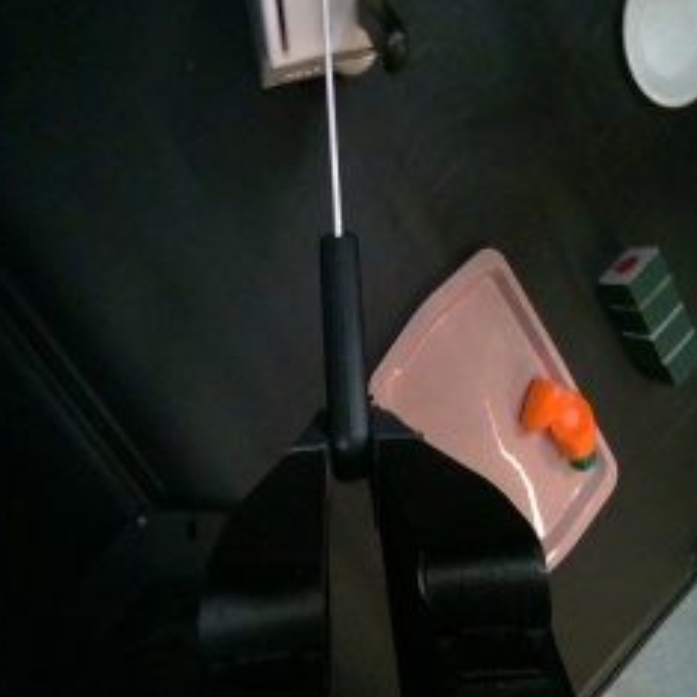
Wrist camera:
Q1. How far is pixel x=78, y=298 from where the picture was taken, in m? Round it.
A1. 0.36

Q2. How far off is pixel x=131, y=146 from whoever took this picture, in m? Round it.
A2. 0.35

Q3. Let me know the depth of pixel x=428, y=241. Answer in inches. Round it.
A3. 15

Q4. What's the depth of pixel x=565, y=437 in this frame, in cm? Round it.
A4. 38

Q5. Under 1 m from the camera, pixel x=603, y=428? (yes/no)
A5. yes

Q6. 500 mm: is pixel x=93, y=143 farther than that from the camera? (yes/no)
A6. no

